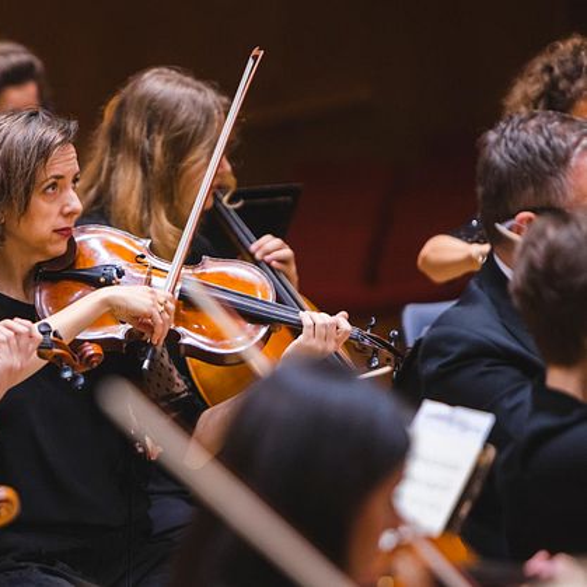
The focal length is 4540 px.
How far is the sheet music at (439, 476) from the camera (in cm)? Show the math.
Opposite edges: (473, 409), (423, 532)
Actual size ≈ 16.4 cm
Size in pixels = √((473 − 423)² + (532 − 409)²) = 133 px
Distance from the camera = focal length × actual size / size in pixels = 4540 × 16.4 / 133 = 559.8 cm
